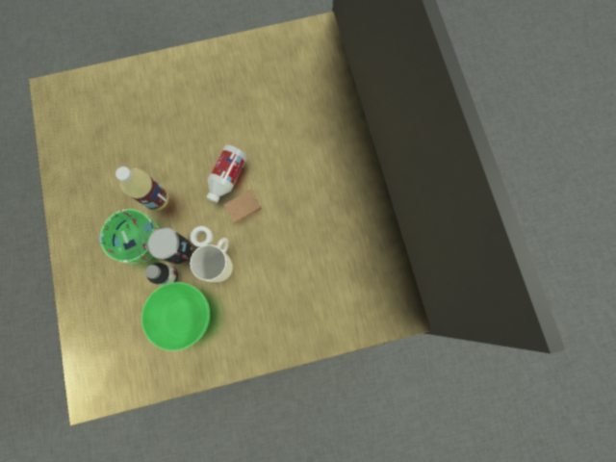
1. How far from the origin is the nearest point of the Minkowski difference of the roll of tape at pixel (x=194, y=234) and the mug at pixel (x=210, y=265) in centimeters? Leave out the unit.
2.6
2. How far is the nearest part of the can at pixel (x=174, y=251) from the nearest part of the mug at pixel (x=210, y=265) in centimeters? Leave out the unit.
3.8
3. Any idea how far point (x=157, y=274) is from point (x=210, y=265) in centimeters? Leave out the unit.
14.4
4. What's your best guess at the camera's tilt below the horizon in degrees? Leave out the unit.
78
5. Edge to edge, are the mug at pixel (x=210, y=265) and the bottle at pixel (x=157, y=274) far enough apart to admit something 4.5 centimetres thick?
yes
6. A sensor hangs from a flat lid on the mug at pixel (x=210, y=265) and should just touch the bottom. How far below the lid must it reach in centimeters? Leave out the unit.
10.4
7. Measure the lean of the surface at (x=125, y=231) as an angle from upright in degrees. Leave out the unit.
90
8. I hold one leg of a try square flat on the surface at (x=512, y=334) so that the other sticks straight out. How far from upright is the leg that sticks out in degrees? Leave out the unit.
90
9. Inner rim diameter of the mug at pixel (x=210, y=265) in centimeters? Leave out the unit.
7.9
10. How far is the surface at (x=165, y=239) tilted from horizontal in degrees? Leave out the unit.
0
